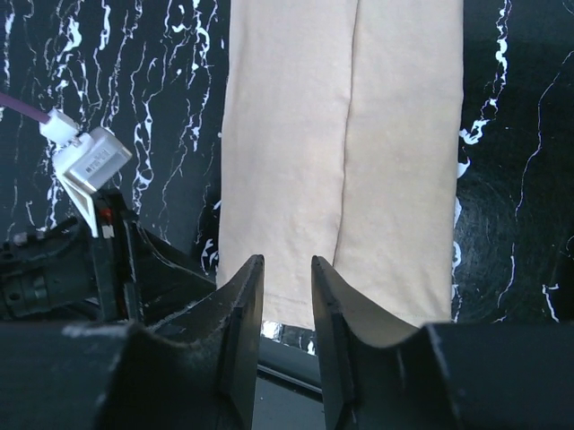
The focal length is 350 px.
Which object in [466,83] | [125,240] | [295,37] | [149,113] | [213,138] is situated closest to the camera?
[125,240]

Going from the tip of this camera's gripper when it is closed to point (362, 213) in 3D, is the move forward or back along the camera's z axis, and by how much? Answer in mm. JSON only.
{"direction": "forward", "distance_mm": 170}

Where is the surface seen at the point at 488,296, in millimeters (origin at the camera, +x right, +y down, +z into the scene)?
(165, 64, 290)

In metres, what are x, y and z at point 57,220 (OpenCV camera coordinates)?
(-0.308, 0.003, 0.460)

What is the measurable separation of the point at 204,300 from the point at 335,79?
279 mm

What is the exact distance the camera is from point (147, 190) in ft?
1.336

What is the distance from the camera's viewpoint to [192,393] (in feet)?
0.181

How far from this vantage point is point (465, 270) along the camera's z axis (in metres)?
0.295

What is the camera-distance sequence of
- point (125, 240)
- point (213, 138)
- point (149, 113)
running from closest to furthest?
point (125, 240), point (213, 138), point (149, 113)

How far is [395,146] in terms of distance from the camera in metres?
0.308

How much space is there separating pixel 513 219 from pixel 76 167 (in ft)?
1.080

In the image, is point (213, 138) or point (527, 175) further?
point (213, 138)

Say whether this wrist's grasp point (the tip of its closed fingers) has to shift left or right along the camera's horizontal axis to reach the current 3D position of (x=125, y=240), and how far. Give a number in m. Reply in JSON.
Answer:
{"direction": "left", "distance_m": 0.122}

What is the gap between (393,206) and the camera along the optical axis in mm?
310

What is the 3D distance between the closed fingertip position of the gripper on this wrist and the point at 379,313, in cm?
6.7

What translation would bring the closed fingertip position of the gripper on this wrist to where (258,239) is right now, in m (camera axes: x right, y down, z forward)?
(-0.030, 0.002, 0.207)

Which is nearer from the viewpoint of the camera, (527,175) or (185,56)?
(527,175)

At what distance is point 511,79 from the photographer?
0.279 meters

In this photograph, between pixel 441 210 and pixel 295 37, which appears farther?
pixel 295 37

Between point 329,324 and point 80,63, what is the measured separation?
0.498 metres

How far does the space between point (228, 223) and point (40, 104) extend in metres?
0.327

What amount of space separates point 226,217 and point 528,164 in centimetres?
27.6

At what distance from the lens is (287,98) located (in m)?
0.340

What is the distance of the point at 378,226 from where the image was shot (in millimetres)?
315

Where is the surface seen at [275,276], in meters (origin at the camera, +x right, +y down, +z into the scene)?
(-0.015, 0.057, 0.349)

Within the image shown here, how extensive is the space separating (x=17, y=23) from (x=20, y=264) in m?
0.420

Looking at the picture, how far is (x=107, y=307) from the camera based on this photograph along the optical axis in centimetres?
26.0
